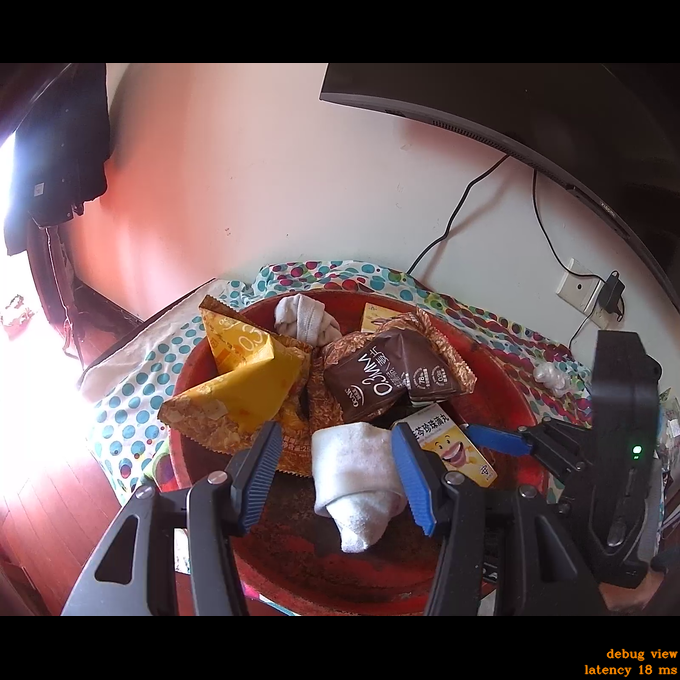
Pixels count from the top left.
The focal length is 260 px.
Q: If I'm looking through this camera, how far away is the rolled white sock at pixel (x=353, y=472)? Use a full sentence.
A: Along the camera's viewing axis, the rolled white sock at pixel (x=353, y=472) is 12.8cm out.
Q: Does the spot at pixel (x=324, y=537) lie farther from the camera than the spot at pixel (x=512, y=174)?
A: No.
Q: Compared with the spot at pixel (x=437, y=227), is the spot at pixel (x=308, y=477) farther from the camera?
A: No.
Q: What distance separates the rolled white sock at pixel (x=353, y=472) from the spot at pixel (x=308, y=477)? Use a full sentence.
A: The Euclidean distance from the rolled white sock at pixel (x=353, y=472) to the spot at pixel (x=308, y=477) measures 5.6cm.
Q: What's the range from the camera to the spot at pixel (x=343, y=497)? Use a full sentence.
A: Along the camera's viewing axis, the spot at pixel (x=343, y=497) is 12.0cm out.
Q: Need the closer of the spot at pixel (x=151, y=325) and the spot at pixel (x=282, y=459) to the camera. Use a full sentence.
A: For the spot at pixel (x=151, y=325) versus the spot at pixel (x=282, y=459), closer to the camera is the spot at pixel (x=282, y=459).
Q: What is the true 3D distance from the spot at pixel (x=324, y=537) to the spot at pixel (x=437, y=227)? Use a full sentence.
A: Going straight from the spot at pixel (x=324, y=537) to the spot at pixel (x=437, y=227) covers 47.6cm.
